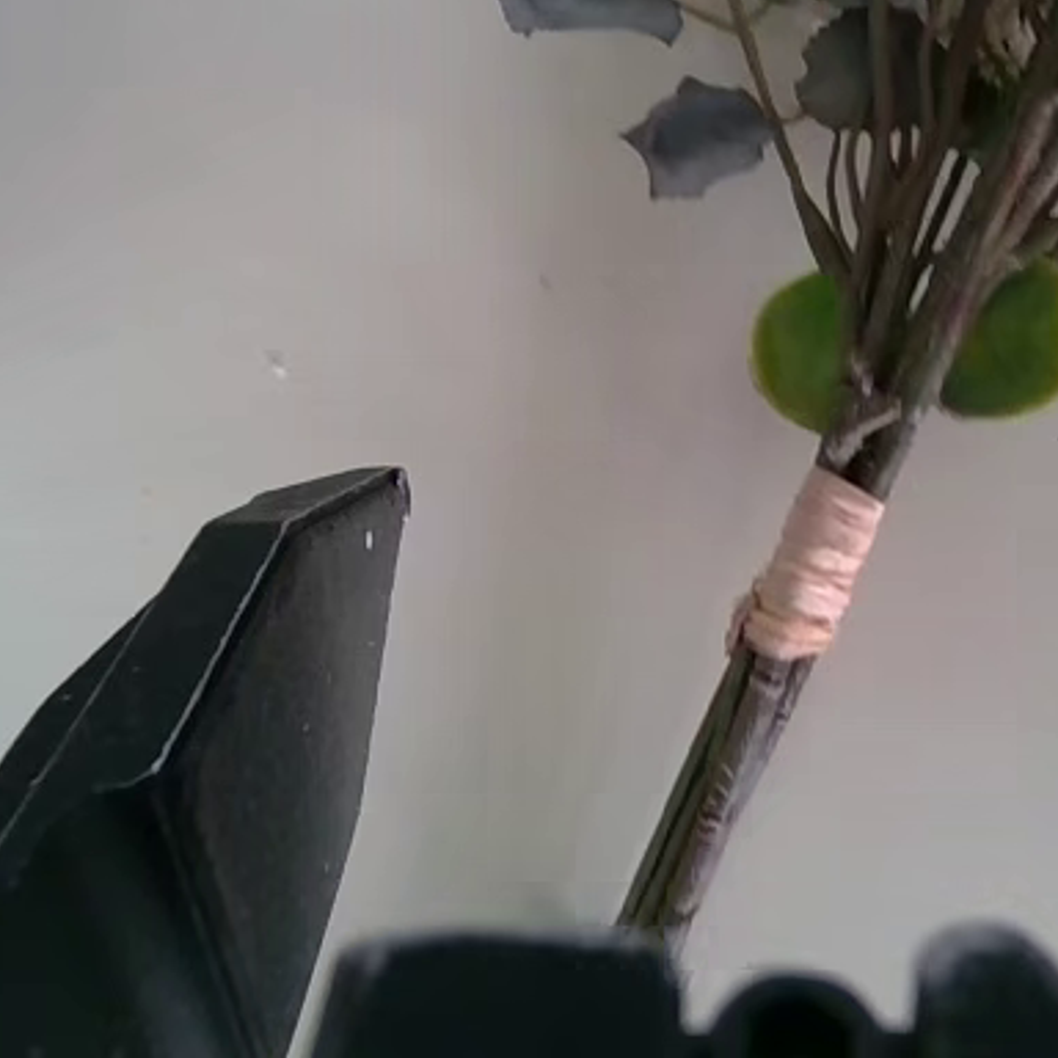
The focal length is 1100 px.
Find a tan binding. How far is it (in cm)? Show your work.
Pixel: (808, 560)
Edges: (769, 658), (855, 488)
Apparent size = √((855 − 769)² + (658 − 488)²) = 191 px
True size ≈ 2.6 cm
Depth = focal length × true size ÷ apparent size = 1100 × 2.6 ÷ 191 = 15.0 cm
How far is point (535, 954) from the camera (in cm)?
5.0
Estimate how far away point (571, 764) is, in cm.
17.3
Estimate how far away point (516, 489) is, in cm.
17.6
